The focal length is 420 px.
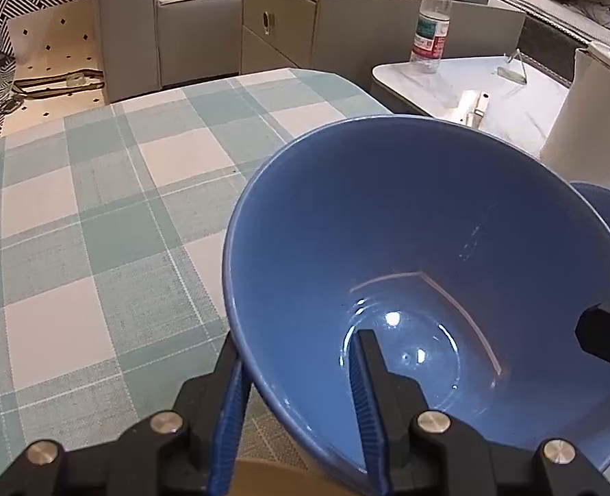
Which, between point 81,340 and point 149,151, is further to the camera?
point 149,151

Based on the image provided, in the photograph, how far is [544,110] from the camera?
2.542 ft

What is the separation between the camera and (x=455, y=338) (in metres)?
0.192

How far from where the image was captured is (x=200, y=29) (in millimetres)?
1187

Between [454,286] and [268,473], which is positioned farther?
[454,286]

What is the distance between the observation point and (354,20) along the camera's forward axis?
0.768 meters

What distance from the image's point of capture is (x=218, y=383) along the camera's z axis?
93mm

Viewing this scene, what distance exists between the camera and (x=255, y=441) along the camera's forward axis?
0.712 ft

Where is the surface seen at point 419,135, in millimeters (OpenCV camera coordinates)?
(54, -53, 189)

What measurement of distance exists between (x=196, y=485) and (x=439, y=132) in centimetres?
17.8

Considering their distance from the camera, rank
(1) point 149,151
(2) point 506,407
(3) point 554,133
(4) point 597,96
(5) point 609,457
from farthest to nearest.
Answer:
(3) point 554,133 > (4) point 597,96 > (1) point 149,151 > (2) point 506,407 > (5) point 609,457

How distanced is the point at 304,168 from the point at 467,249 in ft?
0.307

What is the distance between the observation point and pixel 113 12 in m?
1.017

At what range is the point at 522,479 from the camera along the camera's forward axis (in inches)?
2.50

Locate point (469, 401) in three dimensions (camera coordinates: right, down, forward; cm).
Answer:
(7.5, 7.0, 17.3)

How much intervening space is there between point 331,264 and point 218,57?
1331mm

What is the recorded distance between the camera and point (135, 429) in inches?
2.92

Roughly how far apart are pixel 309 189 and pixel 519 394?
0.424 feet

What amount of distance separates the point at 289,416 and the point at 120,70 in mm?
1376

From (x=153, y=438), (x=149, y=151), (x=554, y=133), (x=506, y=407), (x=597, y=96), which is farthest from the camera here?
(x=554, y=133)

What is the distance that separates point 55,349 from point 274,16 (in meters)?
0.899

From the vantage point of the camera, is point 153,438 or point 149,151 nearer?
point 153,438

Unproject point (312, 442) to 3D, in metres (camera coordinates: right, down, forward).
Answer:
(0.002, 0.045, 0.091)
